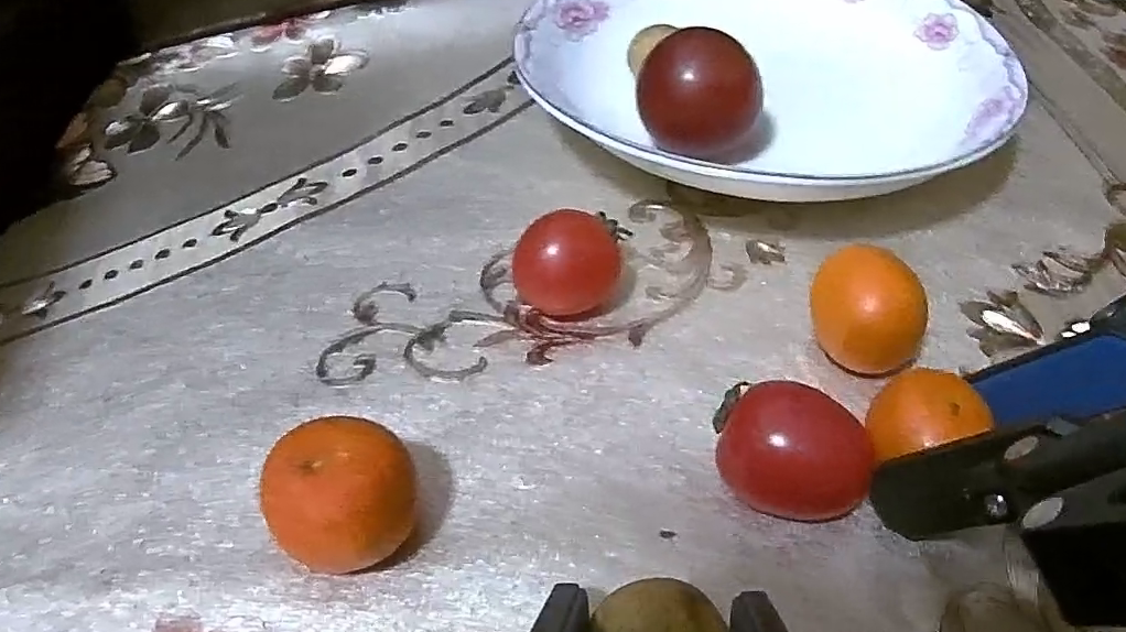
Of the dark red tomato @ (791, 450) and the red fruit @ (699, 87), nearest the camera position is the dark red tomato.
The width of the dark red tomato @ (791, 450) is 34 millimeters.
